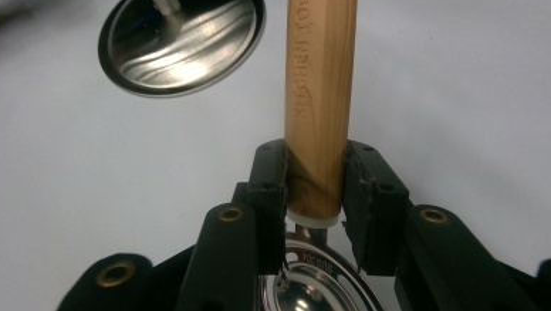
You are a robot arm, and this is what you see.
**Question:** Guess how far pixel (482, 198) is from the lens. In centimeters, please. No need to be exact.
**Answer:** 18 cm

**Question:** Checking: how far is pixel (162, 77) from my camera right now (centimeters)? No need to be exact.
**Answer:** 24 cm

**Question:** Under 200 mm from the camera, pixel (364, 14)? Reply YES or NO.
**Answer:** NO

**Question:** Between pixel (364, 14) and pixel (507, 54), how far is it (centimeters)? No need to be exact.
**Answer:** 11 cm

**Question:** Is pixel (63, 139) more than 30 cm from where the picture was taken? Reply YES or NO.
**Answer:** NO

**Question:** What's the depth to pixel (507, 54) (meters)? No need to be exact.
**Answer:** 0.21 m

